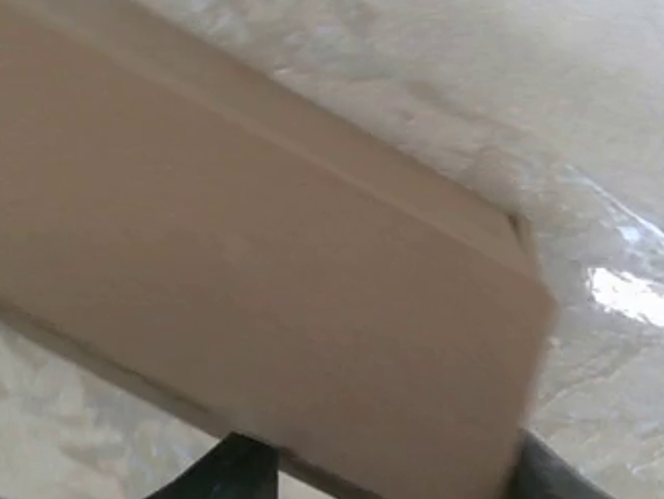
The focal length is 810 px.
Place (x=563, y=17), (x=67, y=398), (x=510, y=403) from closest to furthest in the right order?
(x=510, y=403) → (x=563, y=17) → (x=67, y=398)

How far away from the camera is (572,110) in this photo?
21.6cm

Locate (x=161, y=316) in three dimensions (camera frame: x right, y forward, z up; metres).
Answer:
(-0.026, 0.129, -0.011)

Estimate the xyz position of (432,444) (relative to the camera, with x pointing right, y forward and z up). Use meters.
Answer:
(0.016, 0.127, -0.031)

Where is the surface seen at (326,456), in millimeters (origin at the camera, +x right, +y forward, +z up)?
(-1, 127, -33)

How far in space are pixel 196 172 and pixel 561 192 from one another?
0.12 metres

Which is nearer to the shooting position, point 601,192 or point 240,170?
point 240,170

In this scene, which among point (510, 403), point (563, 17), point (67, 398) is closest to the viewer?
point (510, 403)

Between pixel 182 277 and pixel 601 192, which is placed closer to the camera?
pixel 182 277

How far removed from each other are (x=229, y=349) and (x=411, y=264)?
32 mm

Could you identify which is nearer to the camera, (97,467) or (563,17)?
(563,17)

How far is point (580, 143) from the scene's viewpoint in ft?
0.71

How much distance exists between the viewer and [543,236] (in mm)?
227

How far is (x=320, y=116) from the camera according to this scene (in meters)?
0.22

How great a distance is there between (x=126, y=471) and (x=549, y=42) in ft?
0.63

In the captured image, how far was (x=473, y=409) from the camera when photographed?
0.420ft

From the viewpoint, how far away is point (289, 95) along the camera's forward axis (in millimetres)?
223

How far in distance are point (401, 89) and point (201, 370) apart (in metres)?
0.12

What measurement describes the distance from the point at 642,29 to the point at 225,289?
138 millimetres

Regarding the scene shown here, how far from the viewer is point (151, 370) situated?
128 mm

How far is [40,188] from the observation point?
13.1 cm

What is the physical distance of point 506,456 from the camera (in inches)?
4.99

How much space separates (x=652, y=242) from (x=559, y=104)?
4.6 centimetres
